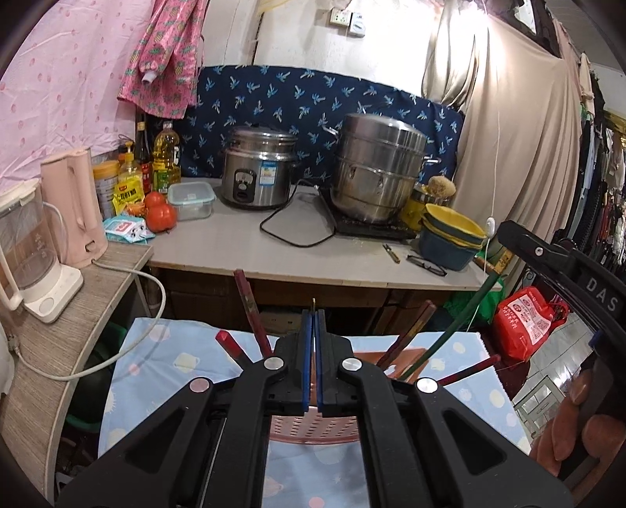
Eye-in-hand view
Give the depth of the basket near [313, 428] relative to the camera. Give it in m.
0.216
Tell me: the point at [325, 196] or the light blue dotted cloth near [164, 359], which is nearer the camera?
light blue dotted cloth near [164, 359]
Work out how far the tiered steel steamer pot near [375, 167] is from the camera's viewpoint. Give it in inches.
24.5
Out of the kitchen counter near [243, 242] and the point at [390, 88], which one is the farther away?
point at [390, 88]
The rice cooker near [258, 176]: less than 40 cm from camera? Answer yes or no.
no
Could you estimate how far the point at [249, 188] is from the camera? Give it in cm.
69.1
